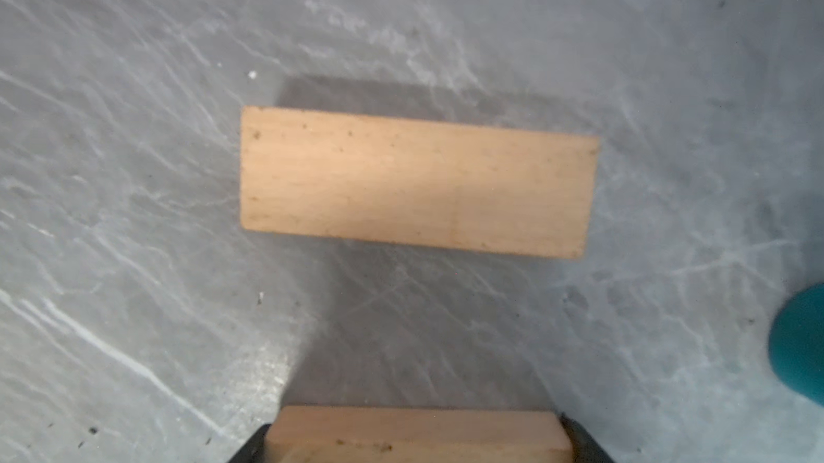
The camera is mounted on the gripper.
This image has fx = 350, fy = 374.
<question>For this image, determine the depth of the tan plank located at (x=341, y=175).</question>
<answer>7.4 cm.</answer>
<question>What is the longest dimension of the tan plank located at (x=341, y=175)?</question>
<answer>7.4 cm.</answer>
